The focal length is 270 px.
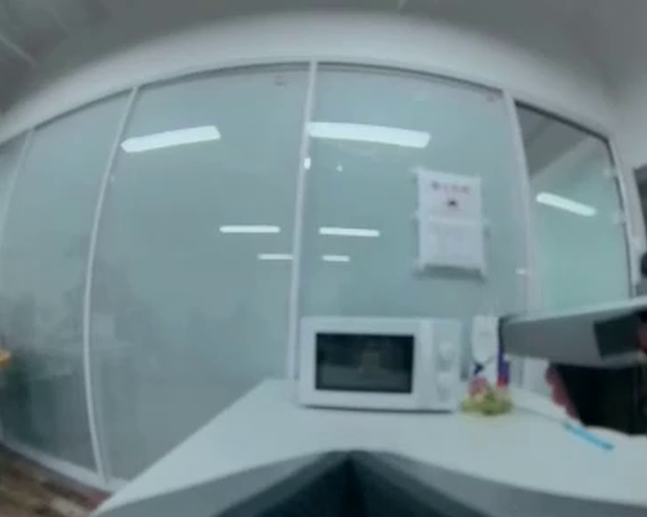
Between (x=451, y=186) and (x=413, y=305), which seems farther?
(x=451, y=186)

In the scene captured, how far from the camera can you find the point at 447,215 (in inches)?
45.08

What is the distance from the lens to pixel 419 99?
1.305 m

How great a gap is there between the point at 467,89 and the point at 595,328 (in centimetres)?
171.0

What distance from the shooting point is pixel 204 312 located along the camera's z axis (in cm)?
108.8

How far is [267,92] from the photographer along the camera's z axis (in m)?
1.336

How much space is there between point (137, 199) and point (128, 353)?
73.6 centimetres

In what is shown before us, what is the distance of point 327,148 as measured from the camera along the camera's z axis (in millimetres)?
1241

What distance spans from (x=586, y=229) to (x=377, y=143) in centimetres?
135.1

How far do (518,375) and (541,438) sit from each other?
0.730 metres

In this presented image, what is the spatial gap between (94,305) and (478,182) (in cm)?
192.3

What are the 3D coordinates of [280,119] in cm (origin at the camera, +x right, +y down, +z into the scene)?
(-20.9, -67.0, 128.8)

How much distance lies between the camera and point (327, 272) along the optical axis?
110.7 centimetres

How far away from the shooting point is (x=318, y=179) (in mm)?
1205

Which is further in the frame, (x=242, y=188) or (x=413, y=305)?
(x=242, y=188)

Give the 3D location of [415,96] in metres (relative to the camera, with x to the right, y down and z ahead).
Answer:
(0.449, -0.853, 1.311)

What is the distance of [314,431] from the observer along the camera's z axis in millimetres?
501

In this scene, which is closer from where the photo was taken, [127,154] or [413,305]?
[413,305]

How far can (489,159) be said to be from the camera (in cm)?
122.0

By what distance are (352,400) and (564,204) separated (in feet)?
5.444

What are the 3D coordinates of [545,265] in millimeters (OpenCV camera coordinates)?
(1179, -15, 1208)
